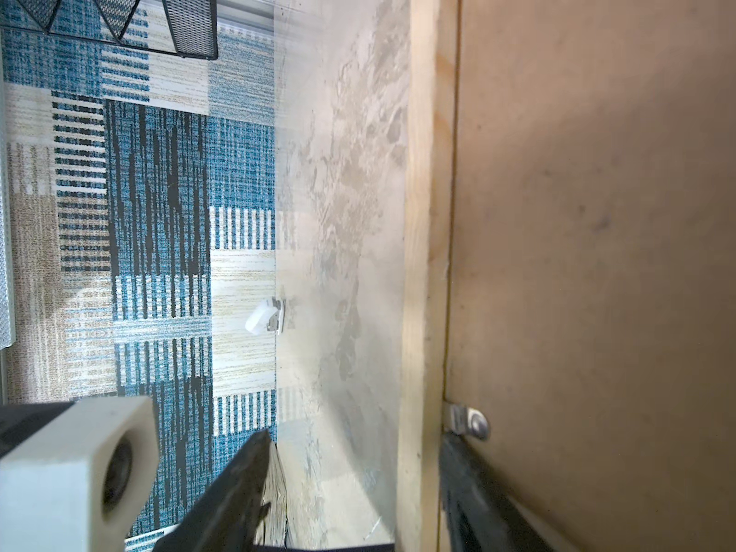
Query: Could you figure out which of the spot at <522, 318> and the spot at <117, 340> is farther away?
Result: spot at <117, 340>
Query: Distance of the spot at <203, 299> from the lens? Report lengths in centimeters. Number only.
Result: 53.5
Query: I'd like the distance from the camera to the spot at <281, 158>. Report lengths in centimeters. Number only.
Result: 42.6
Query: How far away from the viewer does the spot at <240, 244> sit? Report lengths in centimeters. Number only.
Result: 55.1
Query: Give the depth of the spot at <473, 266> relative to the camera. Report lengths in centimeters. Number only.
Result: 9.6
